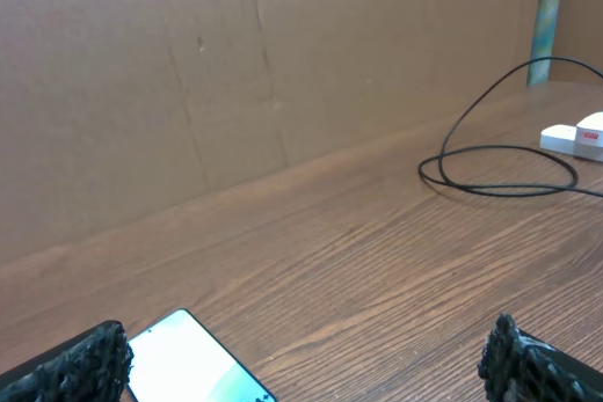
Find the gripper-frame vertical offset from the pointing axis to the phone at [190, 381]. The gripper should go 179 mm down.
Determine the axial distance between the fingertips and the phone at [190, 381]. 134 mm.
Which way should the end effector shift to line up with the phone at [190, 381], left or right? My answer: left.
